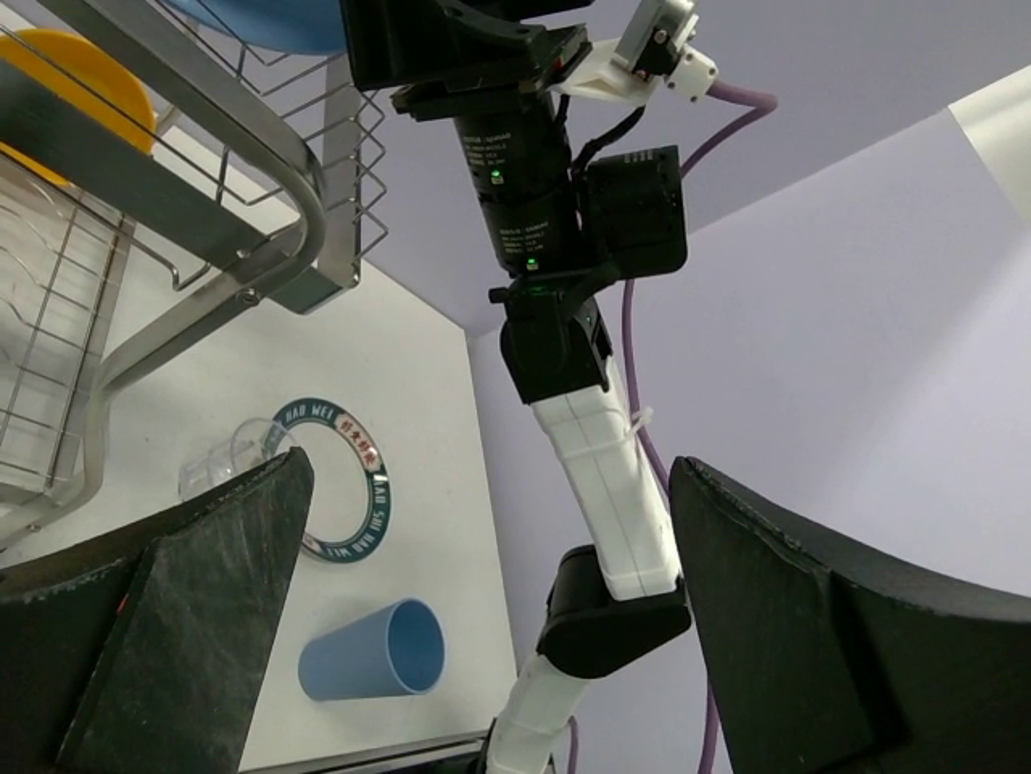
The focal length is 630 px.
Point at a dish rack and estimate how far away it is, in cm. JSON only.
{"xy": [281, 124], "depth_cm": 20.9}
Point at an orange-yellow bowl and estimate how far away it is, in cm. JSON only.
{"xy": [73, 52], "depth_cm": 50.5}
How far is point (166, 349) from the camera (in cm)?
28.0
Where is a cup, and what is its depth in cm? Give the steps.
Position in the image: (406, 657)
Edges: (302, 654), (443, 644)
Apparent size = sqrt((443 - 302)**2 + (654 - 644)**2) = 141 px
True size ~ 14.3 cm
Depth = focal length * true size / apparent size = 630 * 14.3 / 141 = 63.9 cm
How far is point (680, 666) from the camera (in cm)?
88.4
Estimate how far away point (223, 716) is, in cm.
10.7
